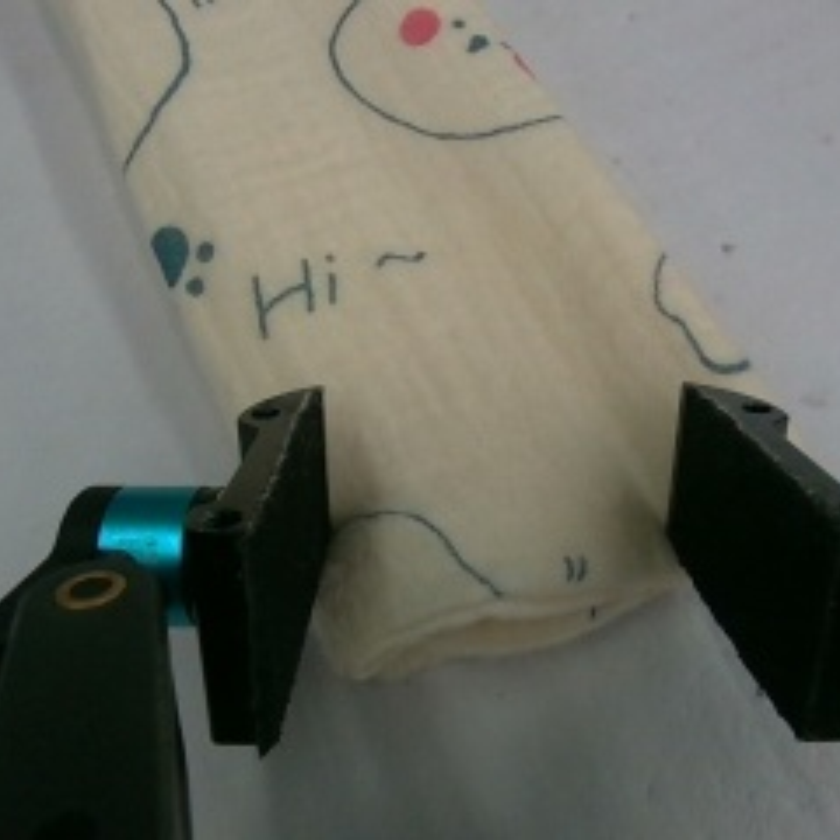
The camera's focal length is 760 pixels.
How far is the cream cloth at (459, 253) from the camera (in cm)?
12.3
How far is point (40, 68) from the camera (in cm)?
16.3
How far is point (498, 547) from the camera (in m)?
0.095
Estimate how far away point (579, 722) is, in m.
0.099
